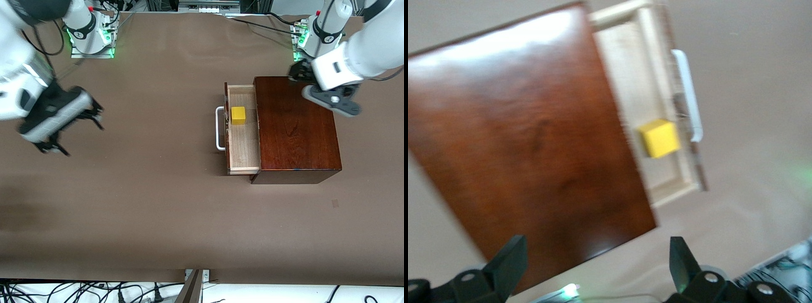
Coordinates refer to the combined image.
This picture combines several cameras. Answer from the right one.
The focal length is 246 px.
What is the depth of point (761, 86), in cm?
62.9
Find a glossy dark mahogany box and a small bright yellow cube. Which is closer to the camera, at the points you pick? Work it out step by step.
Glossy dark mahogany box: at (528, 139), depth ≈ 31.1 cm
Small bright yellow cube: at (660, 138), depth ≈ 41.2 cm
Comparison: 31.1 < 41.2
Closer to the camera: glossy dark mahogany box
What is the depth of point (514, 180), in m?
0.32
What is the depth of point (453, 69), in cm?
26.9
